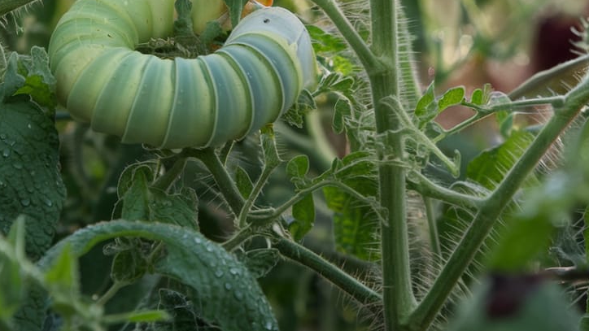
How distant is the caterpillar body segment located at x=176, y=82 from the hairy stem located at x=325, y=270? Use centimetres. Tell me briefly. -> 4.9 cm or so.
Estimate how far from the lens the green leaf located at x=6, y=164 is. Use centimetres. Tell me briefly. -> 24.7 cm from the camera.
